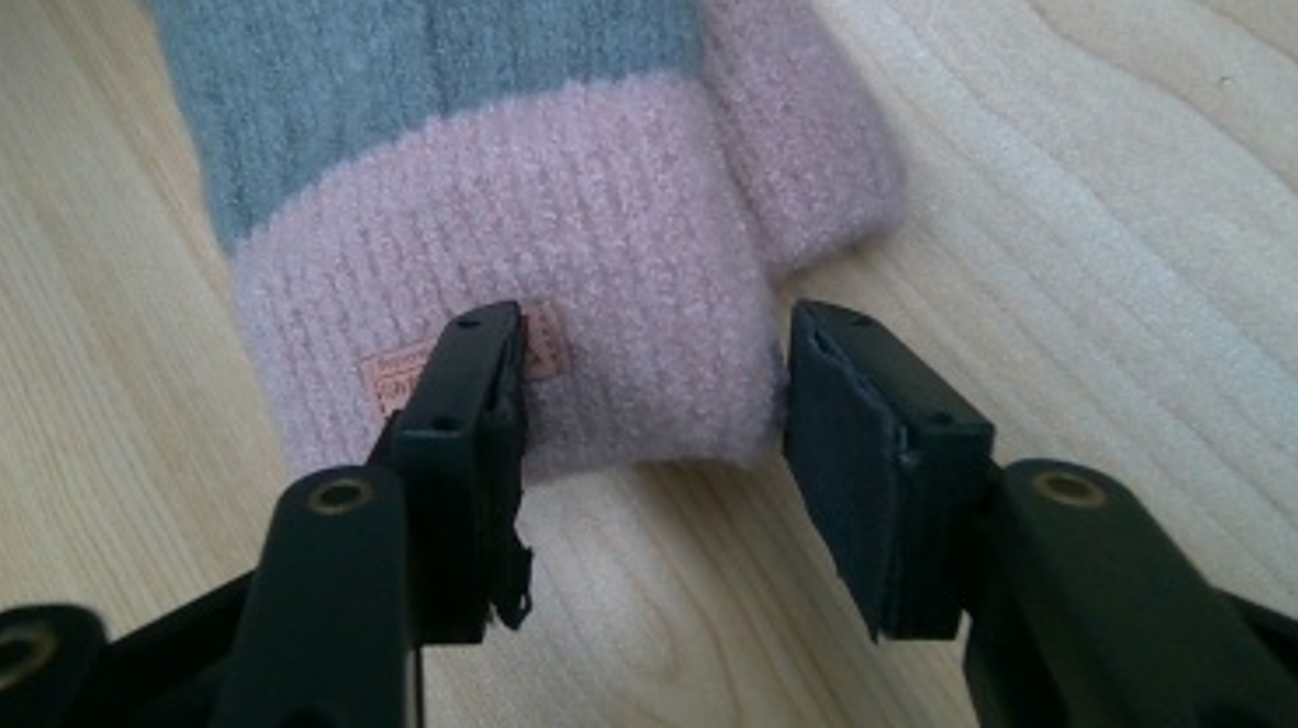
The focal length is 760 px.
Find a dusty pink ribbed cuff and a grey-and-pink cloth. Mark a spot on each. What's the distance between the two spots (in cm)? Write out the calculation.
Dusty pink ribbed cuff: at (551, 197), depth ~ 9.3 cm
Grey-and-pink cloth: at (526, 106), depth ~ 11.4 cm
Gap across the image ~ 1.7 cm
Depth gap = 11.4 - 9.3 = 2.1 cm
Distance = sqrt(gap across the image**2 + depth gap**2) = sqrt(1.7**2 + 2.1**2) = 2.7 cm
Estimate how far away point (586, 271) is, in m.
0.092
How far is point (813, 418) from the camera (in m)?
0.087
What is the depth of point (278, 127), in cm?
12.7
